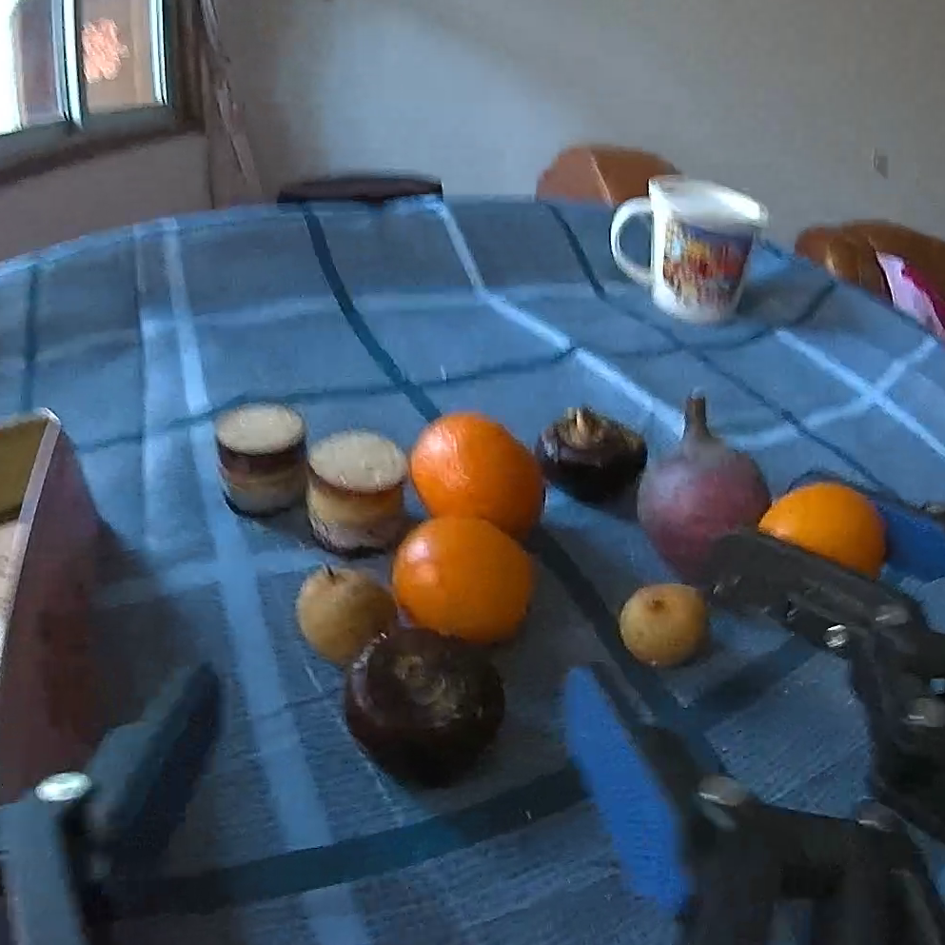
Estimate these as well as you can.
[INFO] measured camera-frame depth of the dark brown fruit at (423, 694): 13.1cm
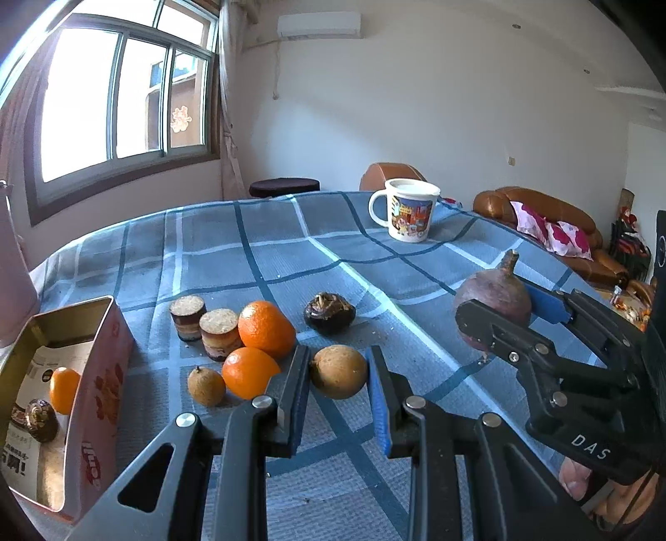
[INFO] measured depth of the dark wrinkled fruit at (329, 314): 21.4cm
